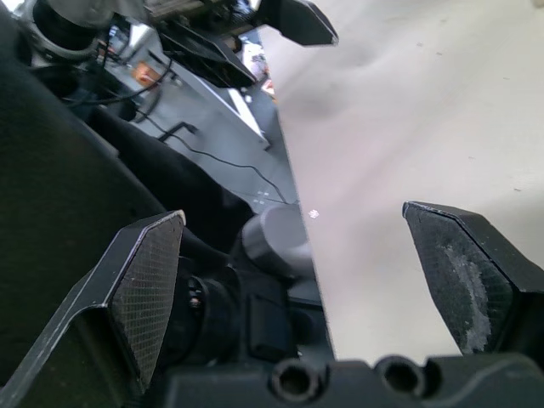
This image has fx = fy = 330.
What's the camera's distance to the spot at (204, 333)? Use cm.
Approximately 28.6 centimetres.
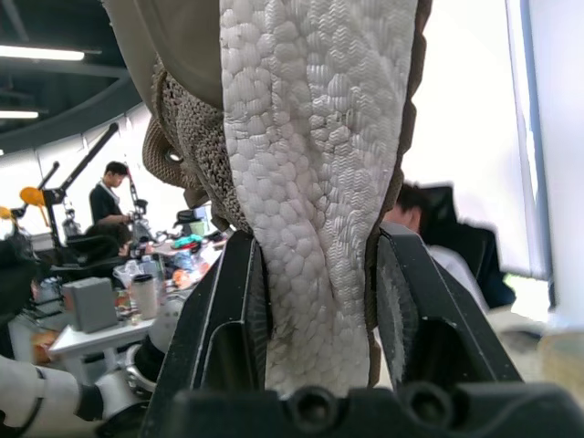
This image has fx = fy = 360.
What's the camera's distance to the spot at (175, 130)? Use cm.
Approximately 8.8 centimetres.
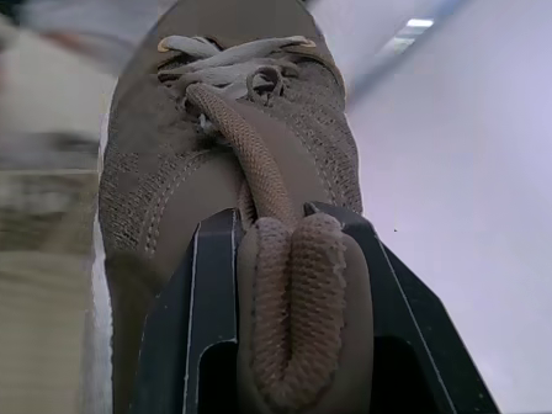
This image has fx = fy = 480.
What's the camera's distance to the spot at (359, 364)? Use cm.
Approximately 6.2 centimetres.
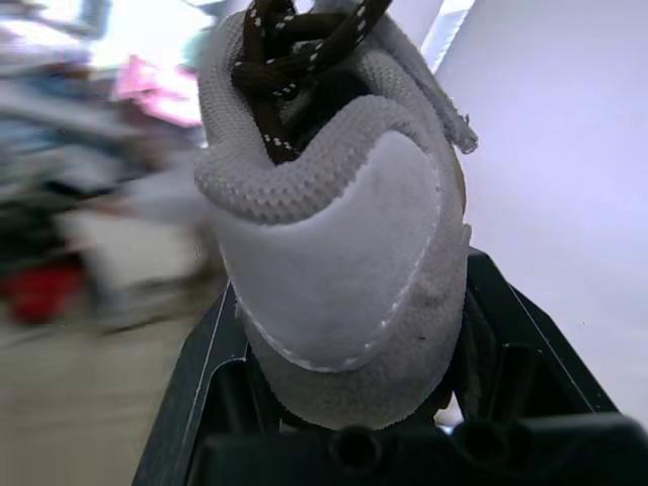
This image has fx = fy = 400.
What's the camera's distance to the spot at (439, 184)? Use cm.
Approximately 6.2 centimetres.
